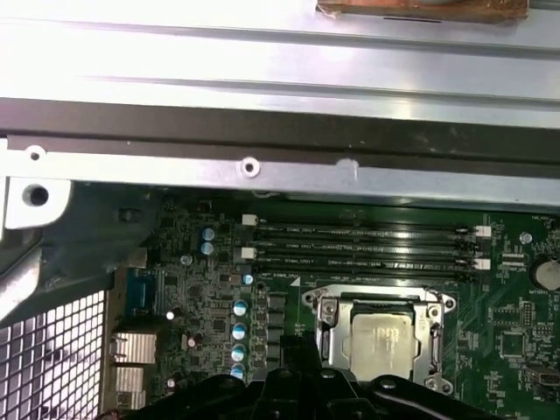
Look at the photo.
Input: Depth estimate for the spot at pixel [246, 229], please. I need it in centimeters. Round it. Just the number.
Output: 22
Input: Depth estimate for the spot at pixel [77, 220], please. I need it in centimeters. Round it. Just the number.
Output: 11
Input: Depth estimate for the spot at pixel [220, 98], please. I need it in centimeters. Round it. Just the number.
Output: 26
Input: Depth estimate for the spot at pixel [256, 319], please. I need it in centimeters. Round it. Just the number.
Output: 23
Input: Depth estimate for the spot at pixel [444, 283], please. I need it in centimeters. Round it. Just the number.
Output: 23
